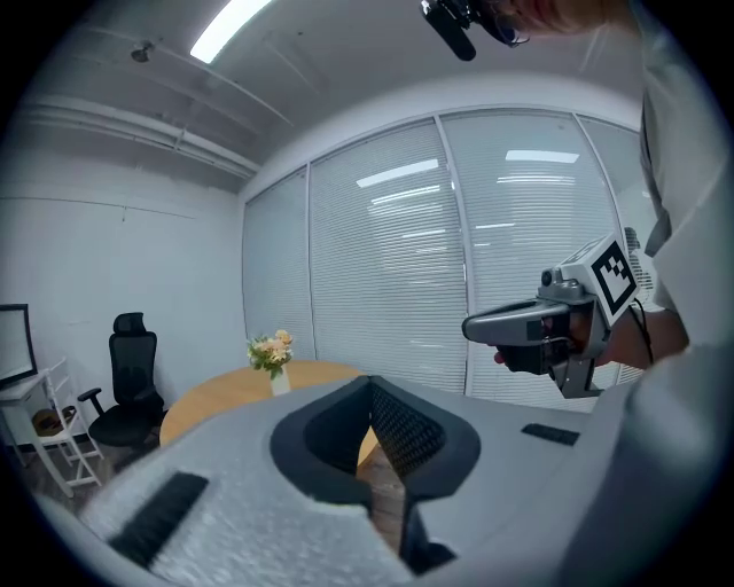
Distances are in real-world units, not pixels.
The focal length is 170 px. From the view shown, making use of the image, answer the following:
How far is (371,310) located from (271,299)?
3.439 feet

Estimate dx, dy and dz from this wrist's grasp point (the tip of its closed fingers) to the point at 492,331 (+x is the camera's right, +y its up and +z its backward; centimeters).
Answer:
(11.3, 1.4, -3.4)

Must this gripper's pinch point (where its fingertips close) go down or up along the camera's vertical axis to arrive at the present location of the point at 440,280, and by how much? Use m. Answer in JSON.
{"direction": "up", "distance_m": 0.119}

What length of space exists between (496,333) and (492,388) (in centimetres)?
105.1

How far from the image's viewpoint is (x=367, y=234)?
112.5 centimetres

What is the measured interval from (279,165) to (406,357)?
2.22 m

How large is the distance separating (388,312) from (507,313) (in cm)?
94.3

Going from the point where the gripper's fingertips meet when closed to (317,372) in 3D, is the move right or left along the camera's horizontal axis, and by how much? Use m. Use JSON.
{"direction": "left", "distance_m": 0.323}

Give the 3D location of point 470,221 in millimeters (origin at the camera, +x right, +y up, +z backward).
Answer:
(587, 398, -859)

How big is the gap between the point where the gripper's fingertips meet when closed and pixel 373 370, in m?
1.13

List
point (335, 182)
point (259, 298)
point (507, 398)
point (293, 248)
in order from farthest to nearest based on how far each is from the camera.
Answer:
point (259, 298) → point (293, 248) → point (335, 182) → point (507, 398)

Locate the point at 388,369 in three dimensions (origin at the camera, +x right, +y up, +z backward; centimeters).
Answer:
(13.7, -52.1, -108.6)

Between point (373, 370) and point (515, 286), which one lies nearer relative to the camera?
point (515, 286)

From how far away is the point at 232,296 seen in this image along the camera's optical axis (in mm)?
1745

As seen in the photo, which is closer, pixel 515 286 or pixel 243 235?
pixel 515 286

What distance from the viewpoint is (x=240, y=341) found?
1764mm

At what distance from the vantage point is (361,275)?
1.15 meters

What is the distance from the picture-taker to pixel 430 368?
975 millimetres

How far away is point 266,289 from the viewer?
5.189 ft

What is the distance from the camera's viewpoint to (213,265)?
1609 mm

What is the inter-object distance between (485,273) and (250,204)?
97.52 inches

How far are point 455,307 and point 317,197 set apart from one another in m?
1.33

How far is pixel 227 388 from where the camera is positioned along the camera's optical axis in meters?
0.70

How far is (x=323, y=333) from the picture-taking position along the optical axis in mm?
1292

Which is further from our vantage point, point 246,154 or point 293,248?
point 246,154

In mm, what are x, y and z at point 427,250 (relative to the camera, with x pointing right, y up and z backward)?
(351, 243, -973)

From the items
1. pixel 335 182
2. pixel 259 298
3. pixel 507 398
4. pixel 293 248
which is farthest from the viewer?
pixel 259 298
